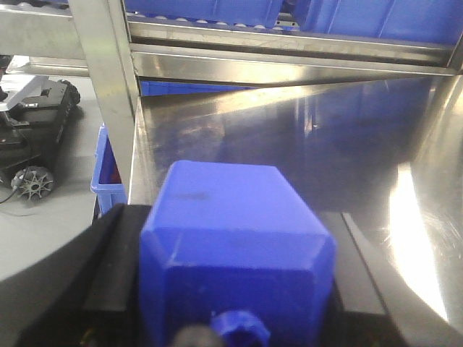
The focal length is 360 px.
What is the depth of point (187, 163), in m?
0.135
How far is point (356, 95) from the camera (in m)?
0.574
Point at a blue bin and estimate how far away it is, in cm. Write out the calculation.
Pixel: (234, 246)
Endpoints: (139, 253), (334, 256)
Size in the image = sqrt((334 - 139)**2 + (256 - 253)**2) = 195 px
Actual size ~ 4.1 cm
Distance = focal length * actual size / size in the image = 360 * 4.1 / 195 = 7.6 cm
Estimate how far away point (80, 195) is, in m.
1.428
